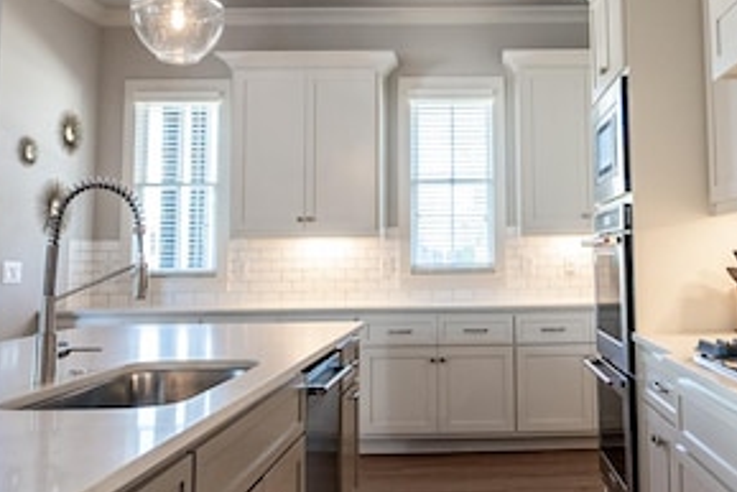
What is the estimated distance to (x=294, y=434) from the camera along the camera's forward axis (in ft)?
7.55

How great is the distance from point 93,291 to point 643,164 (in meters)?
3.97

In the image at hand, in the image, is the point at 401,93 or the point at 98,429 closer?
the point at 98,429

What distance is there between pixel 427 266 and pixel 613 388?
2176mm

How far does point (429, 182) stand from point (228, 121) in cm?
149

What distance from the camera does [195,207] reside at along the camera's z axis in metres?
5.29

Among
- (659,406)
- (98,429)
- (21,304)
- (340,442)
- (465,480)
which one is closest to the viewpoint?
(98,429)

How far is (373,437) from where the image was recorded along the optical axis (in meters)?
4.52

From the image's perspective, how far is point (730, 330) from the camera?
2.60 m

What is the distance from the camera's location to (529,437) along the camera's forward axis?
4.39 m

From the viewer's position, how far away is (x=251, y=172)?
4917 mm

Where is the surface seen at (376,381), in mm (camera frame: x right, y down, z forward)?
(81, 812, 4505)

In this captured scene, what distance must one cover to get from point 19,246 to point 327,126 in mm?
1928

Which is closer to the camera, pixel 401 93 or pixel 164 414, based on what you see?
pixel 164 414

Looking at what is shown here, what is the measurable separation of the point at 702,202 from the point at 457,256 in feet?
8.05

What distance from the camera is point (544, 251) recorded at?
193 inches

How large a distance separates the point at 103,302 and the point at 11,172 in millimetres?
1140

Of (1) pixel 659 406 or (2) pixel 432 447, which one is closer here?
(1) pixel 659 406

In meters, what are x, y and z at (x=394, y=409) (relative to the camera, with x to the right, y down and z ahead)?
(0.19, 0.98, 4.49)

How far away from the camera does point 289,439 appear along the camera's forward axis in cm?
224

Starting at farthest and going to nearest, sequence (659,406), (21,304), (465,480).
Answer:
(21,304), (465,480), (659,406)

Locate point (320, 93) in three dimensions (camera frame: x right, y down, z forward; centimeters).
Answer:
(-29, -103, 486)

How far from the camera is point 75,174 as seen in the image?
523 centimetres
